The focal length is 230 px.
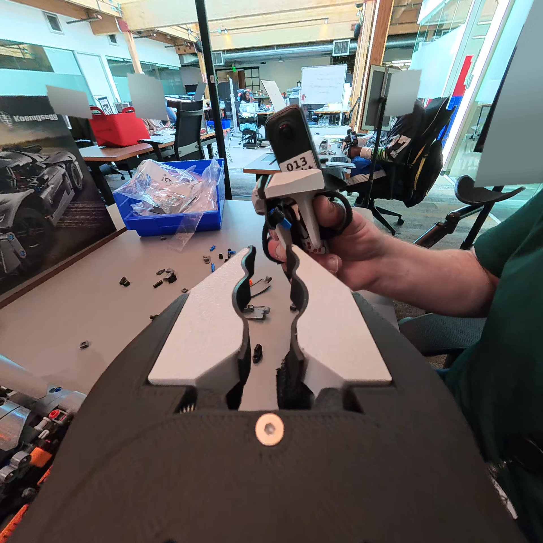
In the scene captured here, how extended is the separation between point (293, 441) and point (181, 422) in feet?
0.081

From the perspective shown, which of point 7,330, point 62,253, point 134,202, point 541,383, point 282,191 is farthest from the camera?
point 134,202

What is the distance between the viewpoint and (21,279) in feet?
1.302

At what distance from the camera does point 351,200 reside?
2.554 m

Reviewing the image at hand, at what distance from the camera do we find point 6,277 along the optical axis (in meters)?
0.378

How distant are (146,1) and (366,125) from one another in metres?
6.489

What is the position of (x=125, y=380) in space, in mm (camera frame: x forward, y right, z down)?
(62, -40, 30)

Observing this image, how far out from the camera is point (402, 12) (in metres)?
4.865

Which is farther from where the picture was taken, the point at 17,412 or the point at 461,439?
the point at 17,412

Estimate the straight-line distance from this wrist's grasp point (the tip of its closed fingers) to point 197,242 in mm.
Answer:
382

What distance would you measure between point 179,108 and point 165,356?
2.405 metres

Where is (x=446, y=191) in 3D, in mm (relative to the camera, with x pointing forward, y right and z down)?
(3014, 2314, -1061)

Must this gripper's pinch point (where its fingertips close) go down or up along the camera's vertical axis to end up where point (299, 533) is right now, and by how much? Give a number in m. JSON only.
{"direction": "down", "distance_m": 0.058}

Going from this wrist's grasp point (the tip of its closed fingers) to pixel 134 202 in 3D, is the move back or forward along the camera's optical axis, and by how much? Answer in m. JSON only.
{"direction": "forward", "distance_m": 0.363}

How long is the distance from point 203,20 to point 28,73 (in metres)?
6.243

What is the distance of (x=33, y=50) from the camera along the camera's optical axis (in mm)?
4609

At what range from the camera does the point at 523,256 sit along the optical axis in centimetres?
26.5

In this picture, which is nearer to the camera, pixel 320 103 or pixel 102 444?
pixel 102 444

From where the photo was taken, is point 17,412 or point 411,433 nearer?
point 411,433

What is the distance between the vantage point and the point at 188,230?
481 millimetres

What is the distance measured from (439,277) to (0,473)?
1.466 feet

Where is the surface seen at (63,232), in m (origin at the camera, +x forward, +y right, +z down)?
(0.446, -0.406, -0.076)

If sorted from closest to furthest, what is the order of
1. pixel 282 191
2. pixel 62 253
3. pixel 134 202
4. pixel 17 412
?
pixel 282 191, pixel 17 412, pixel 62 253, pixel 134 202

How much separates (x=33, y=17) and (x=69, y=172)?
7.698 metres

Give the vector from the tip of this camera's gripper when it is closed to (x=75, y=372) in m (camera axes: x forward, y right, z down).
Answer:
(0.112, -0.226, 0.132)

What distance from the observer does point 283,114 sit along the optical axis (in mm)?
237

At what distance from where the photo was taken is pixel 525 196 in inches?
101.73
